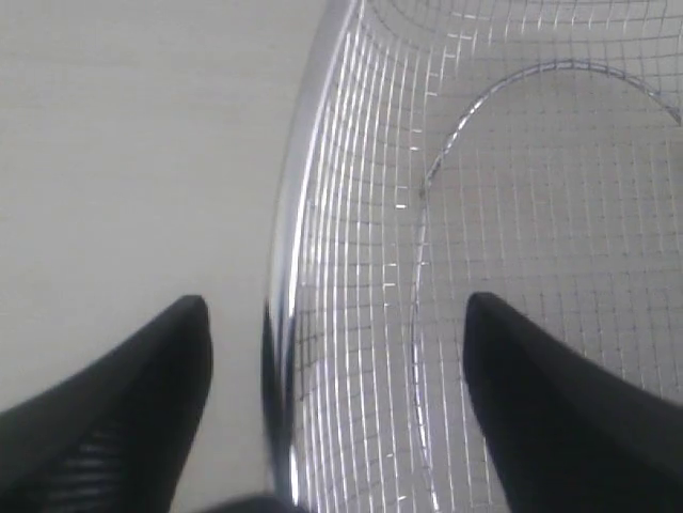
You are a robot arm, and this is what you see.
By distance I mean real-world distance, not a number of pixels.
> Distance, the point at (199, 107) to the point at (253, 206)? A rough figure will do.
About 5 cm.
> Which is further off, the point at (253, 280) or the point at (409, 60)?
The point at (409, 60).
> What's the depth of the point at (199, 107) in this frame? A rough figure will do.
About 21 cm.
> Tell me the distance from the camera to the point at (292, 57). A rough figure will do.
About 22 cm.
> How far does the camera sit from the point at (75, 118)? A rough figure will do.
About 21 cm.
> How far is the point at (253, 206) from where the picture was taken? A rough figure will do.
About 21 cm.
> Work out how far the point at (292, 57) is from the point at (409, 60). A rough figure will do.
About 5 cm.
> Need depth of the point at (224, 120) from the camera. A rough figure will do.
About 21 cm.
